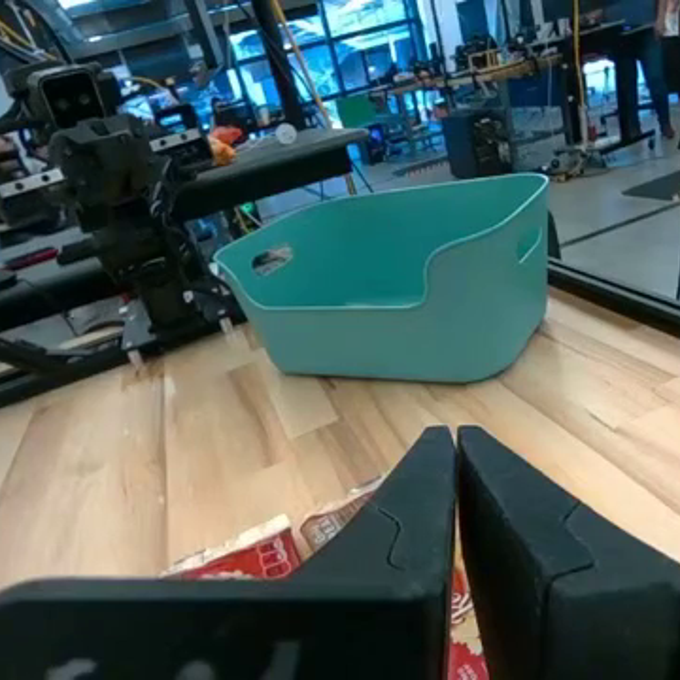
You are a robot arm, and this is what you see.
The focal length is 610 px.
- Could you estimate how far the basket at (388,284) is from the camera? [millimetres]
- Maybe 660 mm.
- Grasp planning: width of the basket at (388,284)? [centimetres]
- Something like 25.8 cm.
